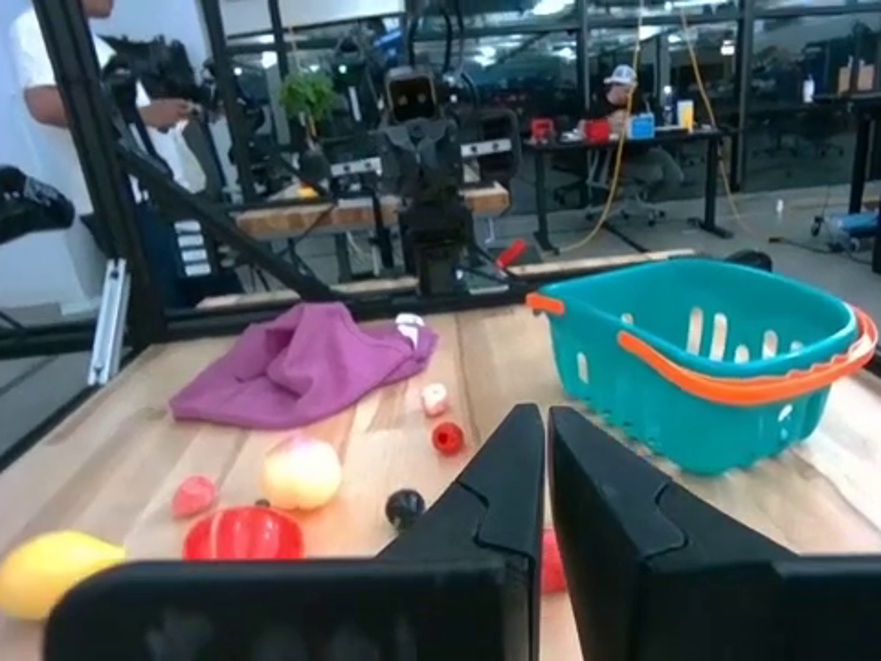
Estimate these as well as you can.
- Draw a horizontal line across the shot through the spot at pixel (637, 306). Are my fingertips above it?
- No
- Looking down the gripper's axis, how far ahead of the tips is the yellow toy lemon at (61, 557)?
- 15.7cm
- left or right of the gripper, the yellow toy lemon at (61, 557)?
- Left
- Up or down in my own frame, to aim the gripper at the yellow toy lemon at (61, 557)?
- Down
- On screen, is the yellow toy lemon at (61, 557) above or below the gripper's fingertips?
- Below
